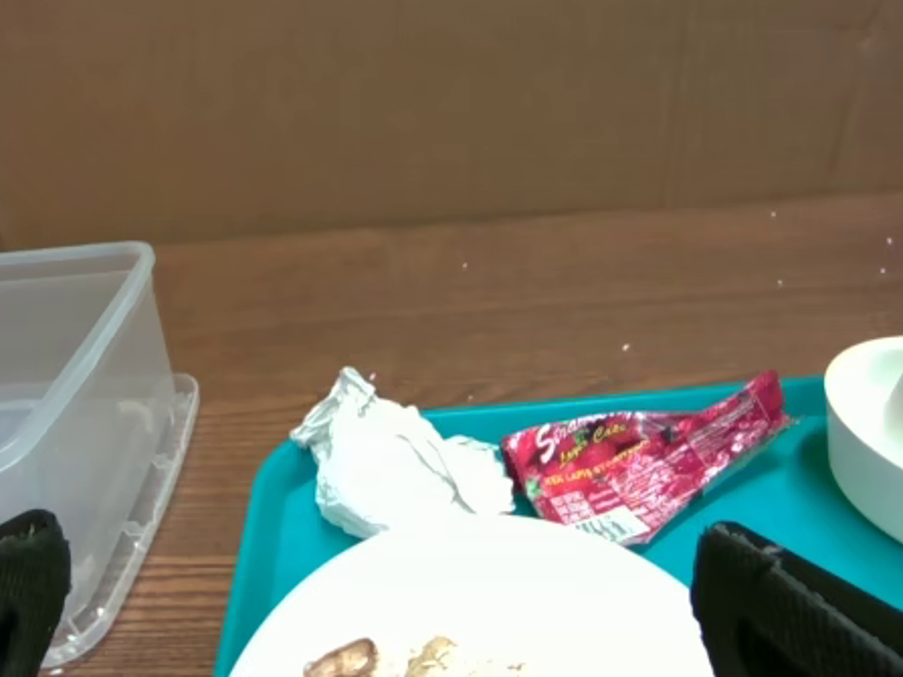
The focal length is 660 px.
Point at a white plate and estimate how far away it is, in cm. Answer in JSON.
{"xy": [514, 585], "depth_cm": 25.6}
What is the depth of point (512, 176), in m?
0.592
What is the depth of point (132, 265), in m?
0.360
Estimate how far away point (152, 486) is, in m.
0.337
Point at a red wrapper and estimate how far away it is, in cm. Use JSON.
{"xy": [613, 471], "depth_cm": 30.3}
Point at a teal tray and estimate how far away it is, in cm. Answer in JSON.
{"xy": [778, 496], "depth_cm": 29.9}
